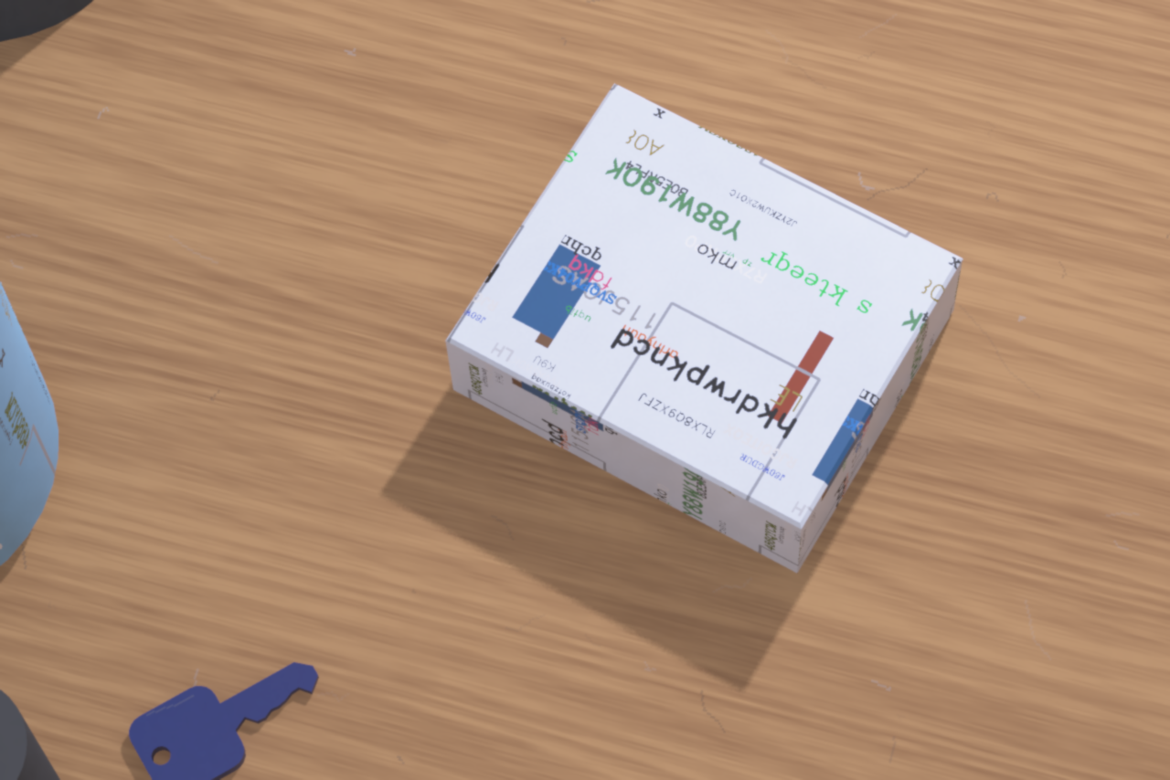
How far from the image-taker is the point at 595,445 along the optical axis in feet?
2.301

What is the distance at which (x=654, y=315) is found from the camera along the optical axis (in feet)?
2.285

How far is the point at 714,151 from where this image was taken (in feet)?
2.334

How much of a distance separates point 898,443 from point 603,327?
0.230ft

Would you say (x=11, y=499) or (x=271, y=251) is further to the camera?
(x=271, y=251)

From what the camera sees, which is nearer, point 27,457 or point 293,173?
point 27,457

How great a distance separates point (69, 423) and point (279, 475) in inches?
1.88

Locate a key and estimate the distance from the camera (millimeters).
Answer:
(211, 725), 689 millimeters

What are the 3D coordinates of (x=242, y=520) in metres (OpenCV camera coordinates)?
(-0.073, 0.028, 0.711)

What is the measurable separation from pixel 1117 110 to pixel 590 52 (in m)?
0.119

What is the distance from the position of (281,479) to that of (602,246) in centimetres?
8.6

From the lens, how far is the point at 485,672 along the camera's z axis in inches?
27.38

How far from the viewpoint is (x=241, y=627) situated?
27.60 inches

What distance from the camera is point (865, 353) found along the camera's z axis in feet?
2.270

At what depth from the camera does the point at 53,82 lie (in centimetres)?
75.4

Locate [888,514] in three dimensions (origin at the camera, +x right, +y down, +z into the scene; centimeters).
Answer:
(6.5, 2.7, 70.7)

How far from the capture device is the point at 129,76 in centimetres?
75.4
